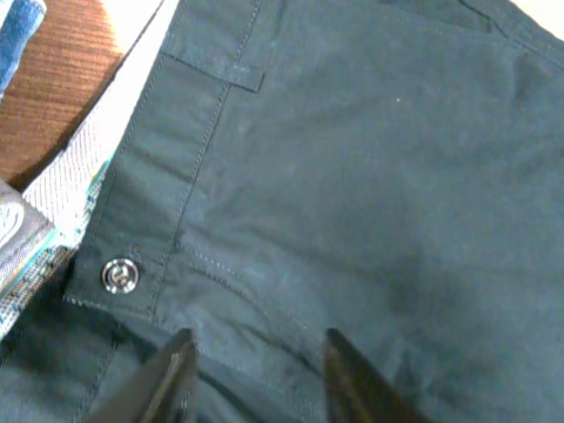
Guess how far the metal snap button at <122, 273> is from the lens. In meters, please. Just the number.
0.177

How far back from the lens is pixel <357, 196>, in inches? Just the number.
8.3

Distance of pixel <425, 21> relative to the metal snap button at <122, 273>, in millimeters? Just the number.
222

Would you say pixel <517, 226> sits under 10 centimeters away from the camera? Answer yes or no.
No

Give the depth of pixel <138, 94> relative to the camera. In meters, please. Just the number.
0.182

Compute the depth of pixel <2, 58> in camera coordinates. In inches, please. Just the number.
4.9

